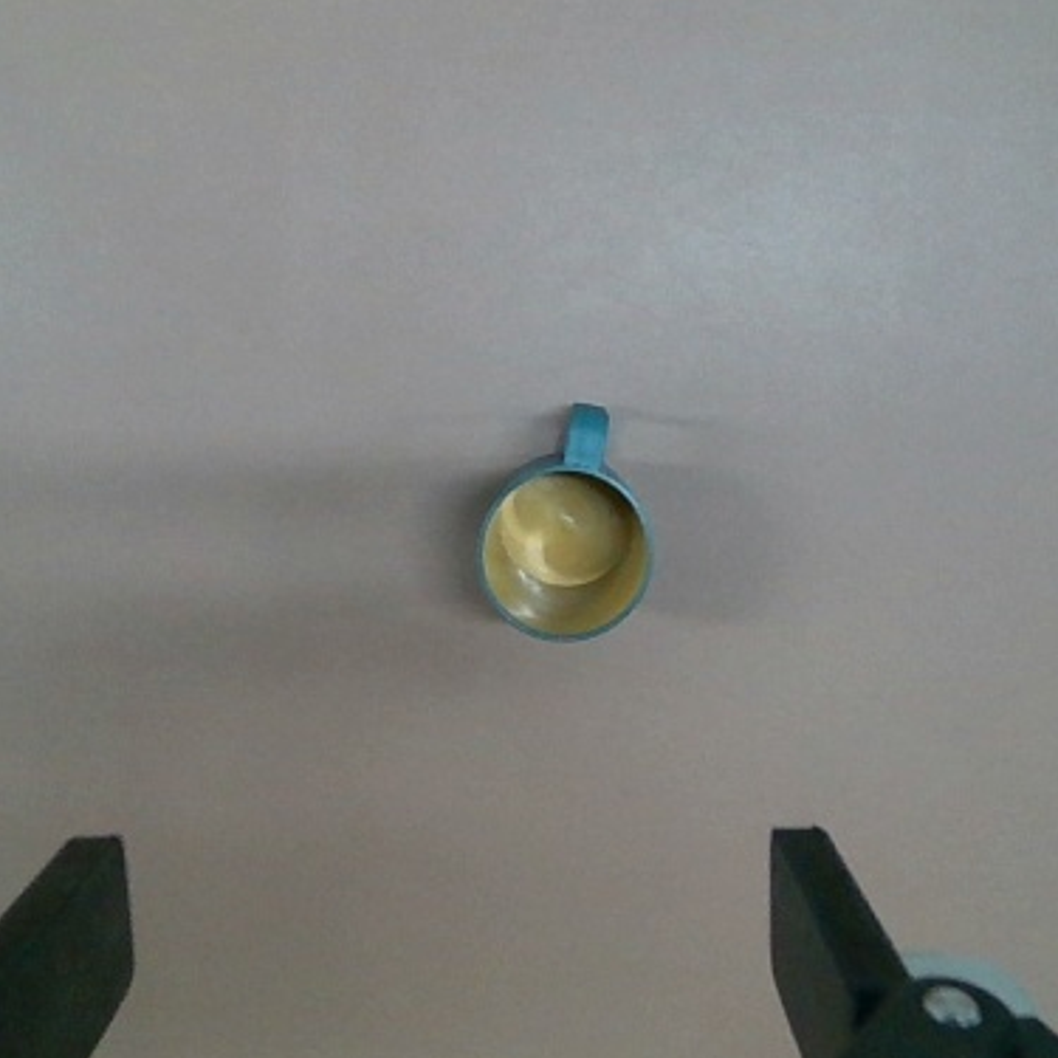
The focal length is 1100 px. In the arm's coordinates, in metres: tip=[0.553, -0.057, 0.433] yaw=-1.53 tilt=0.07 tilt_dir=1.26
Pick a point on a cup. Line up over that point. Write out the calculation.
Cup: pixel (565, 554)
Spot straight below the gripper: (553, 489)
Error right in the image ≈ 0.007 m
Error up in the image ≈ -0.035 m
Image right, in the arm's axes = (cos(yaw), sin(yaw)) = (cos(-1.53), sin(-1.53)) = (0.041, -0.999)
Image up, in the arm's axes = (-sin(yaw), cos(yaw)) = (0.999, 0.041)
Move = error right × image right + error up × image up = 0.007 × (0.041, -0.999) + (-0.035) × (0.999, 0.041) = (-0.035, -0.008) m
Target = tip + move = (0.553, -0.057) + (-0.035, -0.008) = (0.518, -0.065) m
Length of the move = √((-0.035)² + (-0.008)²) = 0.036 m
Lined up before the move (within 0.02 m)? 0.036 ≥ 0.02, so no
